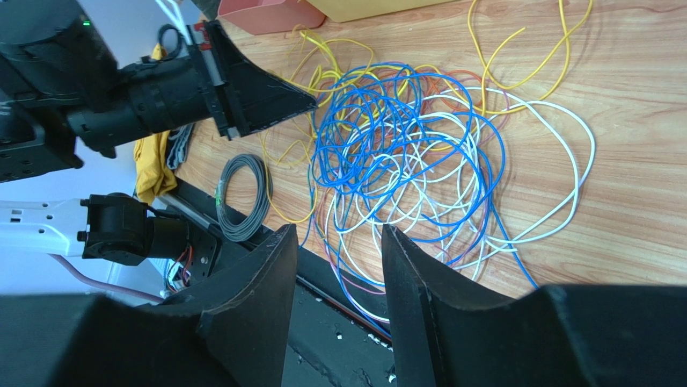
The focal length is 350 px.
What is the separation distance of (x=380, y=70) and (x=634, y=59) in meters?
0.21

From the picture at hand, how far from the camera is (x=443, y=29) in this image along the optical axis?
32.1cm

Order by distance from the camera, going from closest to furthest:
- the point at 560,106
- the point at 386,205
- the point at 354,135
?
the point at 560,106 < the point at 386,205 < the point at 354,135

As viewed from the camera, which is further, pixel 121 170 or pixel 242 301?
pixel 121 170

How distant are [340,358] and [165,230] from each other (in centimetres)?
33.3

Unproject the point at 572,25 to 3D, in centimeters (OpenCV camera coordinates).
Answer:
(17.0, -12.1, 24.9)

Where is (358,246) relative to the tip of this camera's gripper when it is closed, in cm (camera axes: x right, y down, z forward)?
(2.0, 3.6, 18.9)

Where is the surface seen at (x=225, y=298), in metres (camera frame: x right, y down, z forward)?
(-0.024, 0.022, 0.073)

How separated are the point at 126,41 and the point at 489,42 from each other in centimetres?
71.1

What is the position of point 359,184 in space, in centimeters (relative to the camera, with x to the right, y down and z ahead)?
(1.9, -0.7, 31.6)

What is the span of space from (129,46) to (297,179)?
54.8 cm

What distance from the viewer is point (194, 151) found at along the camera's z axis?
61.9cm

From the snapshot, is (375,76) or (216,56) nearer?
(216,56)

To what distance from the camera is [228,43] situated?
0.29 meters

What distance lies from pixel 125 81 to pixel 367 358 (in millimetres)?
312

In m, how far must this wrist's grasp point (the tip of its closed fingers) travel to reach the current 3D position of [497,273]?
0.16

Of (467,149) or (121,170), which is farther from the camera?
(121,170)

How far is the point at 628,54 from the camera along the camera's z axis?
224 millimetres

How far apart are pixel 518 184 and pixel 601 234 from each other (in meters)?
0.06

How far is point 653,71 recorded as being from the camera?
214mm

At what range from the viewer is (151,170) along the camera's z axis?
2.066ft

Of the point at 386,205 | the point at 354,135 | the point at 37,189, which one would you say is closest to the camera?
the point at 386,205

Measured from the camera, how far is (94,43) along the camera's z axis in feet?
0.78

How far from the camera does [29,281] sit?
26.63 inches

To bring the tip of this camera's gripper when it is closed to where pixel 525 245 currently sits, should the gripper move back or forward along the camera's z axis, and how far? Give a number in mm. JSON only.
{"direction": "forward", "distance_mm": 93}

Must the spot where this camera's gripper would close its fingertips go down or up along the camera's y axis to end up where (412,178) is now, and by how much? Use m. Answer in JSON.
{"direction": "up", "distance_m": 0.028}

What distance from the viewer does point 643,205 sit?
205 millimetres
